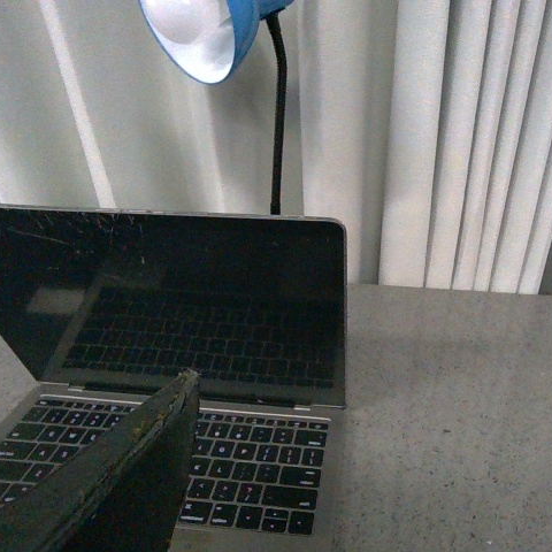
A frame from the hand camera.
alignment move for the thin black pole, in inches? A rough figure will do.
3 inches to the left and 3 inches up.
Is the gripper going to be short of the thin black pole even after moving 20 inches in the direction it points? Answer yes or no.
No.
